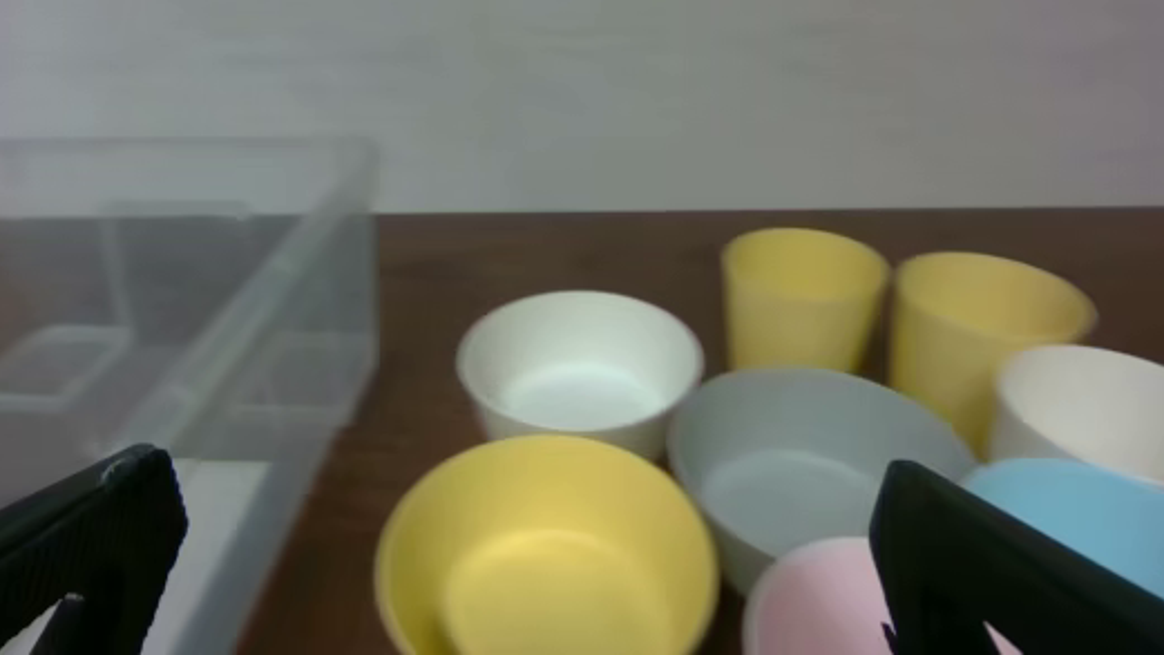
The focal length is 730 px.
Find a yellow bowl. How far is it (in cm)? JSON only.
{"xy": [546, 544], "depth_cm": 30.9}
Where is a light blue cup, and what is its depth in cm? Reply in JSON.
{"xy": [1111, 517], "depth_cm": 22.9}
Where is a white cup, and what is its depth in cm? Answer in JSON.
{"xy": [579, 361], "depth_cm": 41.5}
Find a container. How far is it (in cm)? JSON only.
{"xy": [88, 296], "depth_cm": 46.3}
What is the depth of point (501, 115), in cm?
59.9
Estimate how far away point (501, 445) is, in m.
0.305
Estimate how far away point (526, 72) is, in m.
0.581
